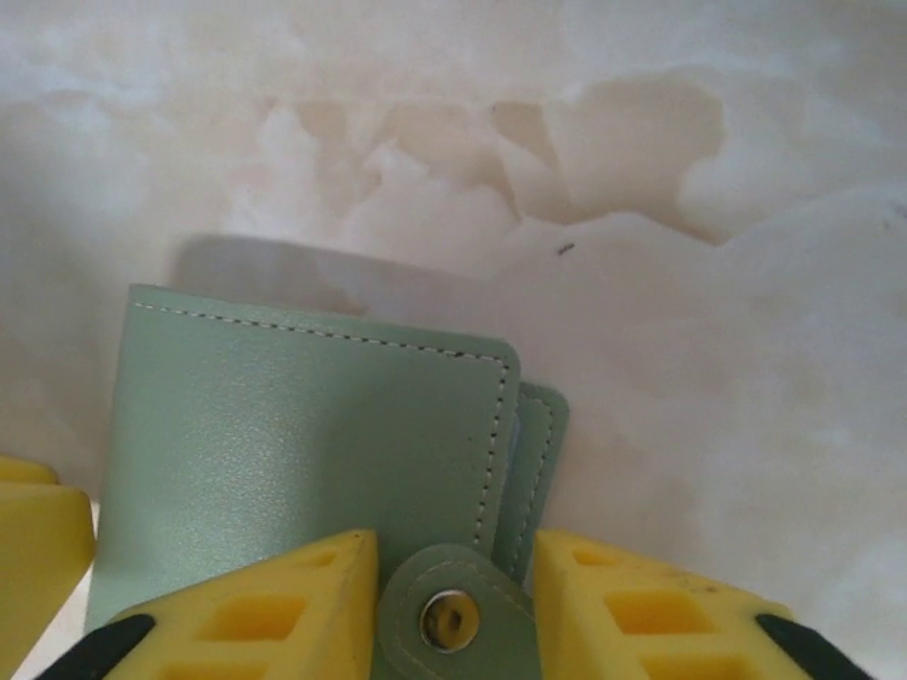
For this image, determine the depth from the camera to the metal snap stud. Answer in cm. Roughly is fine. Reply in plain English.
Estimated at 9 centimeters.
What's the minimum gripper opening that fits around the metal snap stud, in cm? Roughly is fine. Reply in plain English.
1 centimeter, roughly.
